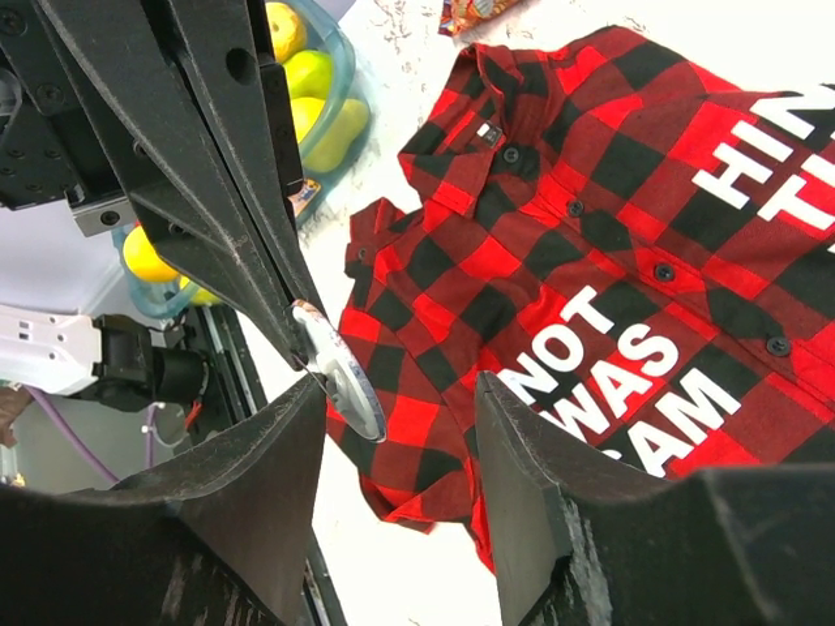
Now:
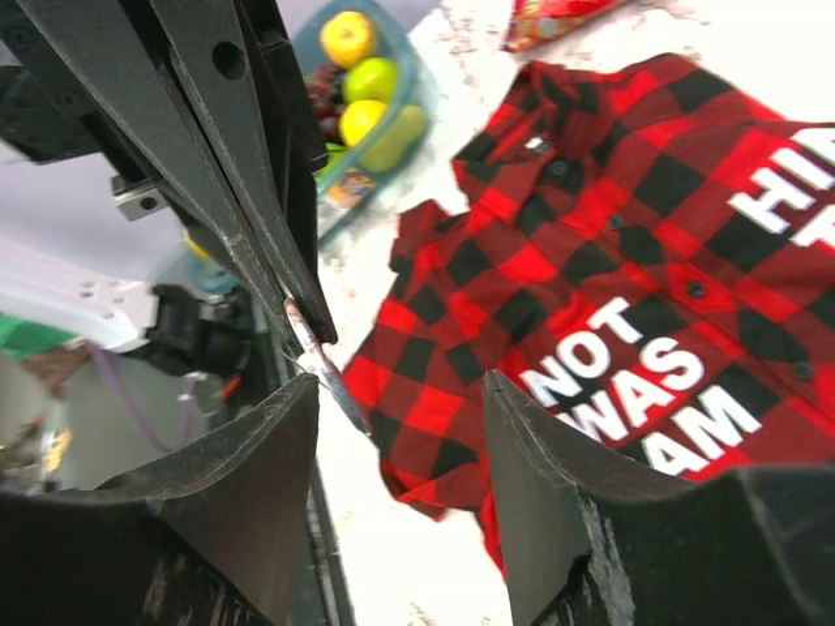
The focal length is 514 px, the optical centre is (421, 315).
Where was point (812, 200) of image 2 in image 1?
[771, 172]
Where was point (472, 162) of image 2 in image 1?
[421, 155]
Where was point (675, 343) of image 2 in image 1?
[648, 329]
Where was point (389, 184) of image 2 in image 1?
[335, 185]
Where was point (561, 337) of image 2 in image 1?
[533, 332]
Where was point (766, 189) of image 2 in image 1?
[725, 165]
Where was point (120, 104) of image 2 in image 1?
moved
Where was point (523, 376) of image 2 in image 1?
[500, 376]
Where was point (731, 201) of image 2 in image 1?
[691, 179]
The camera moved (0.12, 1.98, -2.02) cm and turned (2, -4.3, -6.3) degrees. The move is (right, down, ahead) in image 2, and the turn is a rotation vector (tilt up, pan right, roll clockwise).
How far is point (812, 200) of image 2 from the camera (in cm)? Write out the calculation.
In image 1: (771, 172)
Lens distortion: small
With the camera's turn undone = (771, 172) rotated by (-2, 4.3, 6.3) degrees = (841, 227)
Parallax in x = 841 - 812 = 29 px
Pixels from centre = 841 - 421 = 420 px
Depth = (focal length · move right - pixels from centre · move ahead) / parallax = (514 · 0.12 - 420 · (-2.02)) / 29 = (61.68 - (-848.4)) / 29 = 910.08 / 29 = 31.4 cm
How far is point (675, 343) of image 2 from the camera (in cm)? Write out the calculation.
In image 1: (648, 329)
Lens distortion: small
With the camera's turn undone = (648, 329) rotated by (-2, 4.3, 6.3) degrees = (692, 376)
Parallax in y = 376 - 343 = 33 px
Pixels from centre = 376 - 315 = 61 px
Depth = (focal length · move down - pixels from centre · move ahead) / parallax = (514 · 1.98 - 61 · (-2.02)) / 33 = (1017.72 - (-123.22)) / 33 = 1140.94 / 33 = 34.6 cm
